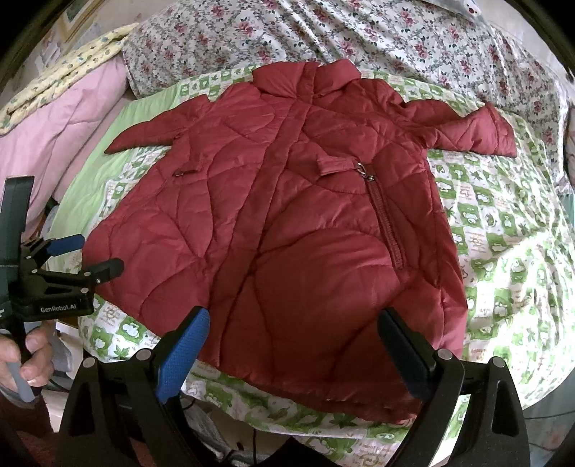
The z-distance from the camera to the point at (185, 147) is 0.369 metres.
Of the point at (155, 217) and the point at (163, 296), the shallower in depth is the point at (163, 296).
The point at (275, 182) and the point at (447, 306) differ in depth, and the closer of them is the point at (447, 306).
As the crow flies, the point at (163, 296) to the point at (311, 93) is 0.487 metres.
Depth-wise, of the point at (311, 93) and the point at (367, 359), the nearer is the point at (367, 359).
As the crow flies, the point at (447, 306) to the point at (275, 182) is 0.247 metres.
The estimated distance from the point at (185, 147) to the point at (367, 359) is 0.446 metres.
